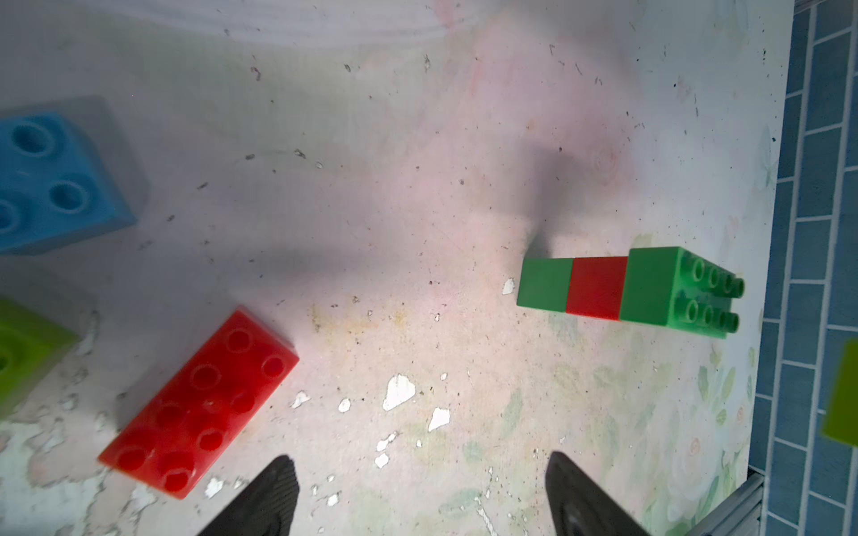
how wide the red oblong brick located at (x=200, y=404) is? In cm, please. 3.1 centimeters.
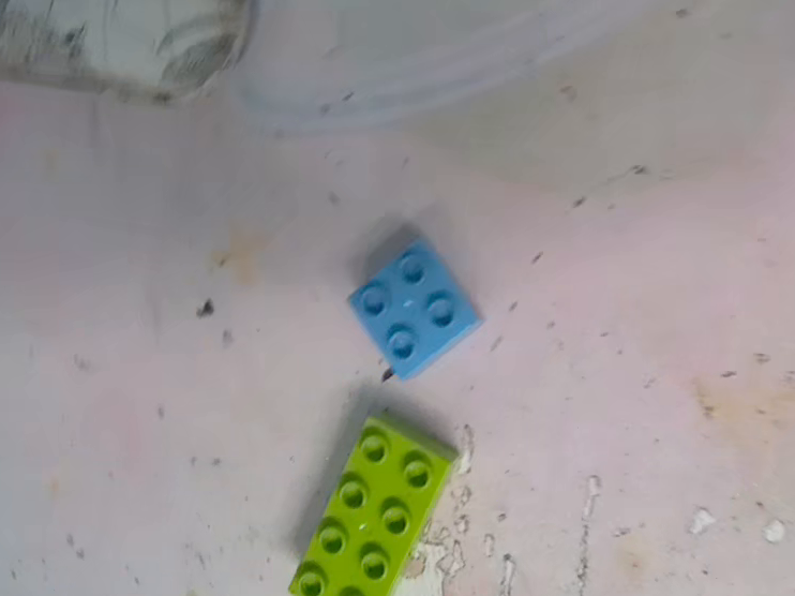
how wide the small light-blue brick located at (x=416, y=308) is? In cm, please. 3.3 centimeters.
